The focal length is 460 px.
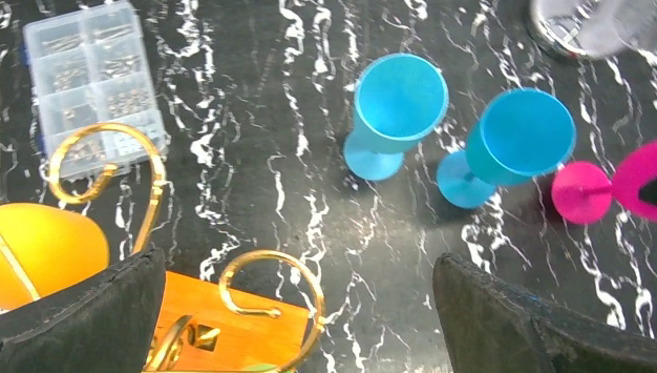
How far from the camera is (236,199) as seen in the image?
55.4 centimetres

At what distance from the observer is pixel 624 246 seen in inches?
22.43

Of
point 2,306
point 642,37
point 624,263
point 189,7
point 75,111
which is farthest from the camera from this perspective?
point 189,7

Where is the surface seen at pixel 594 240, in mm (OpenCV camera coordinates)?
(327, 66, 569)

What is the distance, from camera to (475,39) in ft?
2.044

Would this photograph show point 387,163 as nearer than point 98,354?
No

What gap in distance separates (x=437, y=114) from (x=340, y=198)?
7.24 inches

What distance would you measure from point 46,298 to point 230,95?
0.513m

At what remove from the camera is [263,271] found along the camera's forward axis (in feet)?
1.758

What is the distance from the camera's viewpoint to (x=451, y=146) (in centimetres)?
58.6

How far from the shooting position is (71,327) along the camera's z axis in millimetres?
86

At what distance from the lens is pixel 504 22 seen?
632 mm

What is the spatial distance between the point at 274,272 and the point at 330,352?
113mm

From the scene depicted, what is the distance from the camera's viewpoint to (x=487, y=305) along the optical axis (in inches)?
4.19

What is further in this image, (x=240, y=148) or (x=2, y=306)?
(x=240, y=148)

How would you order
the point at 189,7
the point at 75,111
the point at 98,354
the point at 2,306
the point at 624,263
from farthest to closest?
the point at 189,7 → the point at 624,263 → the point at 75,111 → the point at 2,306 → the point at 98,354

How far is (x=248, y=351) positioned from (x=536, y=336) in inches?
17.93

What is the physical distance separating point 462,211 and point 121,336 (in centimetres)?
50.7

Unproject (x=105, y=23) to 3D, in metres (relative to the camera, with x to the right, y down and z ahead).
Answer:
(-0.277, -0.202, 0.555)

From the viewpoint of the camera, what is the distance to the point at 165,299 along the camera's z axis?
50.1 cm

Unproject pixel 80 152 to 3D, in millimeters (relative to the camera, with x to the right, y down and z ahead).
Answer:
(-292, -40, 518)

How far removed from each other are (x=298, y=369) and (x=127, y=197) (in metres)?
0.293
